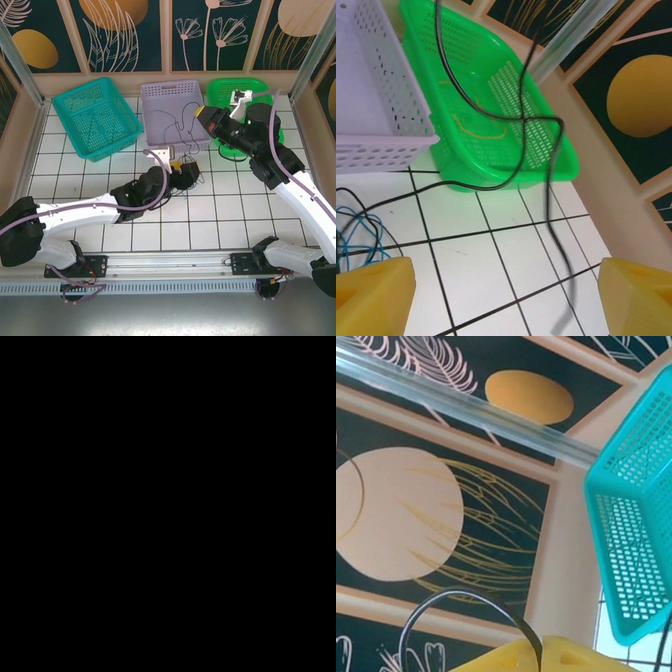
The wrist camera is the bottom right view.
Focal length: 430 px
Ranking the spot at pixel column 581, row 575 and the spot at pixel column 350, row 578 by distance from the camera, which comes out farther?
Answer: The spot at pixel column 581, row 575
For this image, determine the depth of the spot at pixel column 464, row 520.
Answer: 32.9 in
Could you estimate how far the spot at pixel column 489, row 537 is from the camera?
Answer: 33.2 in
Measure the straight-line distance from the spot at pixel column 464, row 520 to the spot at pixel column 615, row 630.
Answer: 15.2 in
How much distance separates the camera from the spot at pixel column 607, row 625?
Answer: 29.4 in
